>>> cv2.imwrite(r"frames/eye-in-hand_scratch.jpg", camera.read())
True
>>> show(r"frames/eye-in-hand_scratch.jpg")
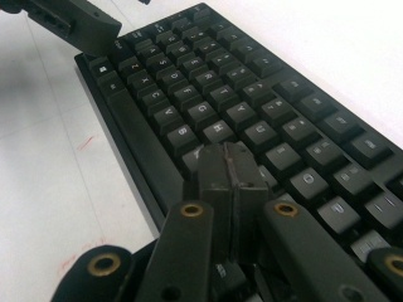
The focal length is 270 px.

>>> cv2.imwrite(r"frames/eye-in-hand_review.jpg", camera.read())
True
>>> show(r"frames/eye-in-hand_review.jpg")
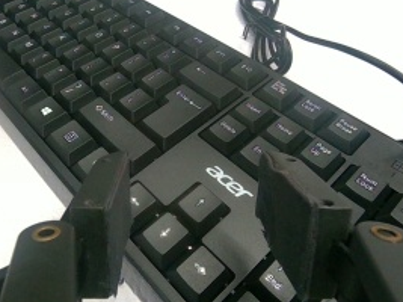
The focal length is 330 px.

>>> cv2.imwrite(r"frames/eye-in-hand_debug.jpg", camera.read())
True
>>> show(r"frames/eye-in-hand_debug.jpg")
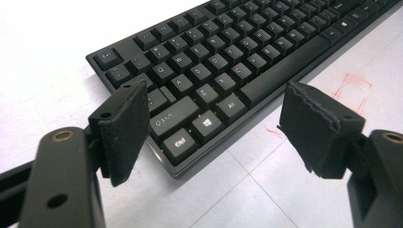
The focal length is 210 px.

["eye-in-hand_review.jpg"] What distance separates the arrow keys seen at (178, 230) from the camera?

Around 12.6cm.

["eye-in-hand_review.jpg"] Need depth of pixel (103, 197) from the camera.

Around 7.4cm.

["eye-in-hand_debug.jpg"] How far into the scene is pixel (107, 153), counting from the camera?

Around 7.7cm.

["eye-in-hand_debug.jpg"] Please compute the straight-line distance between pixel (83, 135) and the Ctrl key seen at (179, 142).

Around 7.0cm.

